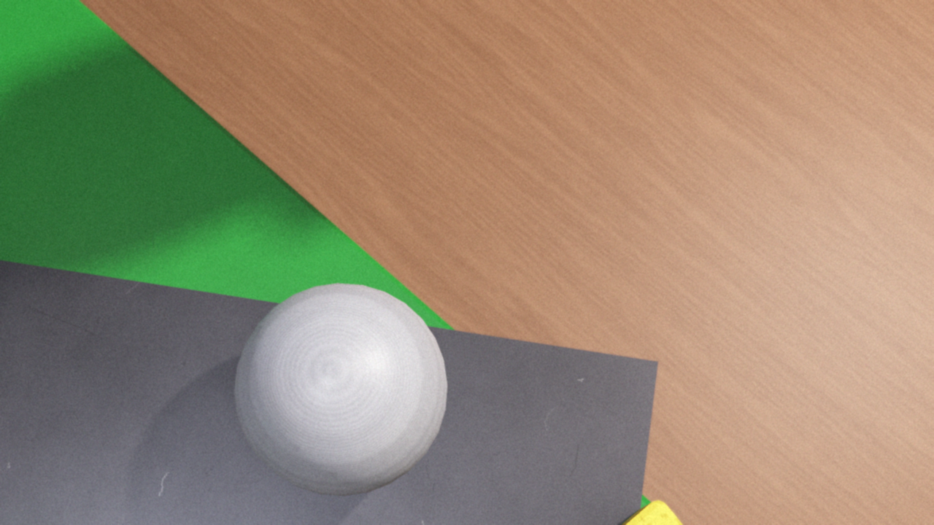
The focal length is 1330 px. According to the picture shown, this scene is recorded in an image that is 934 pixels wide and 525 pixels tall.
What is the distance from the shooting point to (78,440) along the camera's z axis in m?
0.448

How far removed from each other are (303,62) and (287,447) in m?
0.830

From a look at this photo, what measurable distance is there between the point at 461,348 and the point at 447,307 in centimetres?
67.2

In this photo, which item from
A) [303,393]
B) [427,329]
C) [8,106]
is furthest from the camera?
[8,106]

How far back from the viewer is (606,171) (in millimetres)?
1160

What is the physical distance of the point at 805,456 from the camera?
1098 millimetres

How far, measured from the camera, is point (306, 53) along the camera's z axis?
3.892 ft

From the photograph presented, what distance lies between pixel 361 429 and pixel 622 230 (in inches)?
30.68

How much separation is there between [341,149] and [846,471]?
0.507 m

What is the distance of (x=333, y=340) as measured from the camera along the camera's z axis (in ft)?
1.282

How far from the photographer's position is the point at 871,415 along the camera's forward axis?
1.107m

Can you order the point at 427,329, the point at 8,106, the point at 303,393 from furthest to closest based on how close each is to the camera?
the point at 8,106
the point at 427,329
the point at 303,393

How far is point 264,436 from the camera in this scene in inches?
15.61

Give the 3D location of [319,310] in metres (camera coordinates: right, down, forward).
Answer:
(-0.044, 0.014, 0.399)

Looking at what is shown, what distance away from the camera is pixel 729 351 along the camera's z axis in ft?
3.675

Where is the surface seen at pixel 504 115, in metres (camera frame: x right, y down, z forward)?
(0.033, -0.130, 1.172)

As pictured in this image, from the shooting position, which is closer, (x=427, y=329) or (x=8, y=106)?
(x=427, y=329)

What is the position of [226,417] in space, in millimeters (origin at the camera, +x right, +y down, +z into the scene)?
(-82, 53, 451)

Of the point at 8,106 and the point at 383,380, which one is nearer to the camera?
the point at 383,380

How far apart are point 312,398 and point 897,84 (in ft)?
3.033

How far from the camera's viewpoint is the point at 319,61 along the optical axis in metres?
1.184
